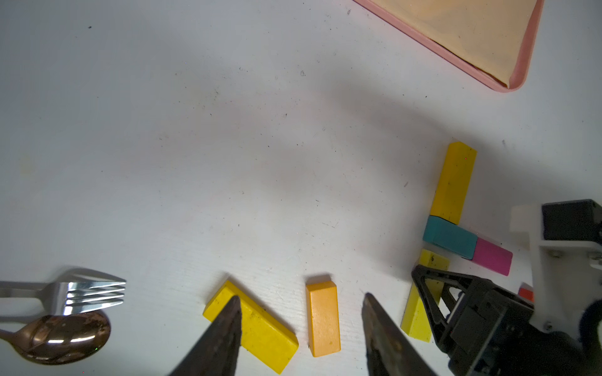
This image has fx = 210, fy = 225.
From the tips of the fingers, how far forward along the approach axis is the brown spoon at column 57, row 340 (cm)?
3.4 cm.

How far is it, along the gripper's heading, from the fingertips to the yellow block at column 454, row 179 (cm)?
16.1 cm.

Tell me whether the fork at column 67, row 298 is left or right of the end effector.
Left.

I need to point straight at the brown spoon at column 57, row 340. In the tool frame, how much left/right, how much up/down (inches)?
7.6 in to the left, 3.5 in down.

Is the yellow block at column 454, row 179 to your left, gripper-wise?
No.

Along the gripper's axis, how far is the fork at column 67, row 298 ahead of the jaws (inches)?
1.9 in.

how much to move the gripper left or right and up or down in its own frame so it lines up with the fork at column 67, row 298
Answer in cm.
18.5 cm to the left, 6.3 cm down.

